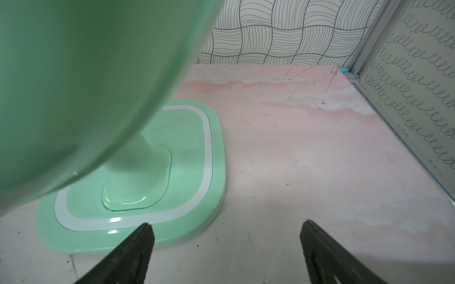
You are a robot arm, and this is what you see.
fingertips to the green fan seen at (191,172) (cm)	9.1
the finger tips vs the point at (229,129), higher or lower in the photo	lower
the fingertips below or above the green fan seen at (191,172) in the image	below
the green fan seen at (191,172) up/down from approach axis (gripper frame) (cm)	down by 2.1
